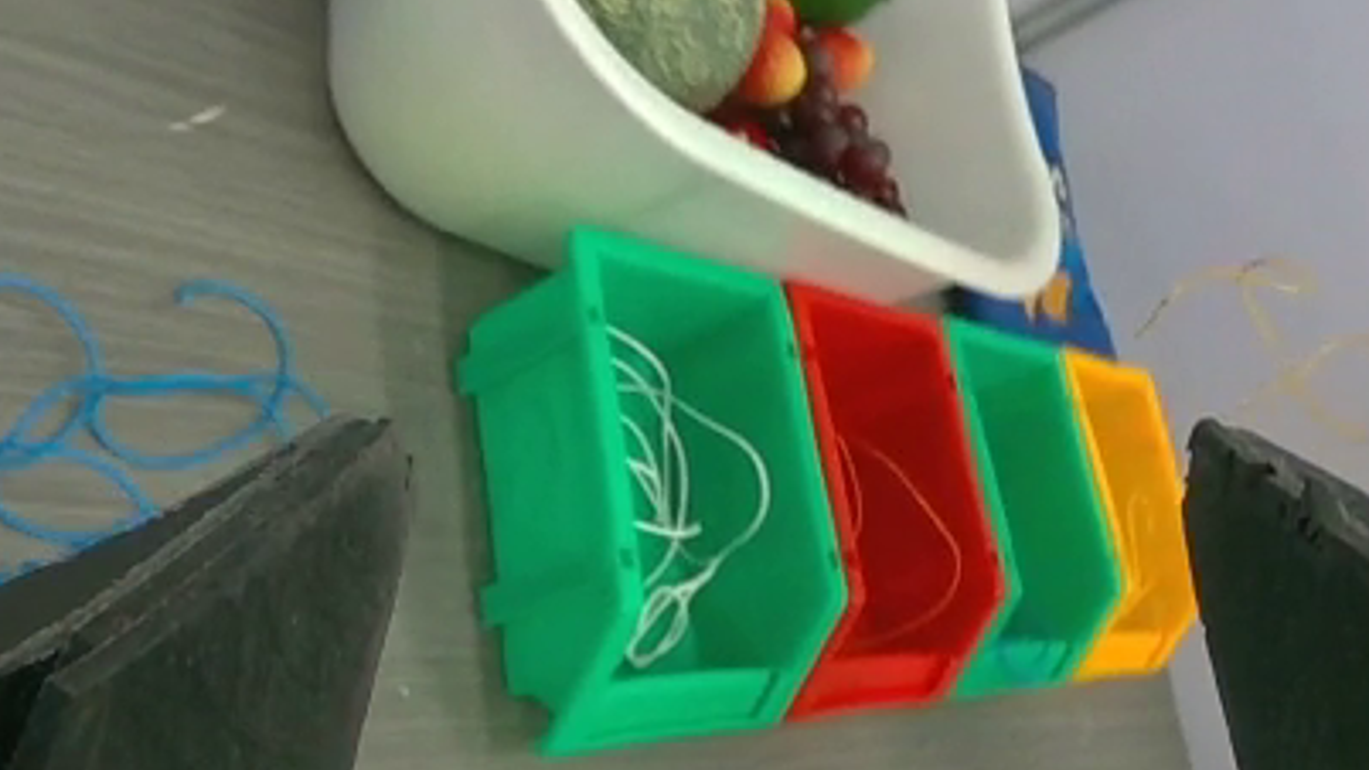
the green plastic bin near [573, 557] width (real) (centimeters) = 12.8
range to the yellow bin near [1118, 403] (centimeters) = 83.9
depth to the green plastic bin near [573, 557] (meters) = 0.461
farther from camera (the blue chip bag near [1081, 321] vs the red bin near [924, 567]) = blue chip bag
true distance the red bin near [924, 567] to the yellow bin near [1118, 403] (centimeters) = 25.9
